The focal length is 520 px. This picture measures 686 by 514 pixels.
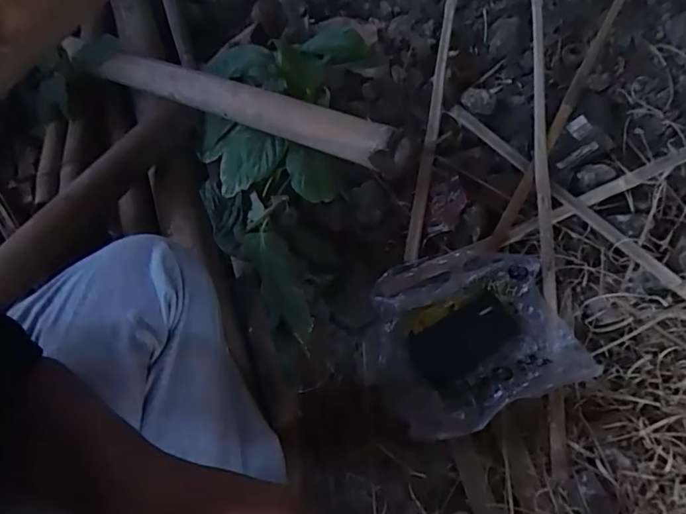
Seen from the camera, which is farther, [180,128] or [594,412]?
[180,128]

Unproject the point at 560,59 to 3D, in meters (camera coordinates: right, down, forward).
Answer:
(0.437, -0.396, 1.051)

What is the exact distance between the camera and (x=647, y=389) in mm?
753

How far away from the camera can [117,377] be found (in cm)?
47.7

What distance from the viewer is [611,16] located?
108.0 centimetres

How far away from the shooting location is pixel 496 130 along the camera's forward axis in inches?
39.50

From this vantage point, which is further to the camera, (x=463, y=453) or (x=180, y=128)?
(x=180, y=128)

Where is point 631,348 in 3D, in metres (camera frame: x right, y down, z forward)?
(0.439, 0.139, 0.795)

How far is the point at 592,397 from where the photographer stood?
0.749 metres

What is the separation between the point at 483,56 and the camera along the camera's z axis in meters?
1.068

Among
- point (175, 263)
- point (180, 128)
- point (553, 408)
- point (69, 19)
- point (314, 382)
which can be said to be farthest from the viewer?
point (180, 128)

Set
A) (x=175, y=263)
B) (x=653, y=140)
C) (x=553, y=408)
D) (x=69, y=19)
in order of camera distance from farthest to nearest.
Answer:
1. (x=653, y=140)
2. (x=553, y=408)
3. (x=175, y=263)
4. (x=69, y=19)

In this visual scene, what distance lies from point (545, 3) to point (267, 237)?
2.862 ft

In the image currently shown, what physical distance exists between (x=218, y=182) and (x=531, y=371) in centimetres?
51.4

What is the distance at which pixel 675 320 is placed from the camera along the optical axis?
79.1 cm

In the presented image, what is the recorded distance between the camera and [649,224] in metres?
0.864

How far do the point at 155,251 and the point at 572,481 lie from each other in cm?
59.0

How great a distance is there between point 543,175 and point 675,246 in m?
0.237

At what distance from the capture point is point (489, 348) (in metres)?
0.778

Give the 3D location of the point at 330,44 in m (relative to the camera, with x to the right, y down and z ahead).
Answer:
(-0.016, -0.281, 0.692)

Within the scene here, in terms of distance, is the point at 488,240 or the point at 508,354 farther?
the point at 488,240

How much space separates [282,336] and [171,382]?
181 mm

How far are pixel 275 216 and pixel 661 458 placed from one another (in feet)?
1.973
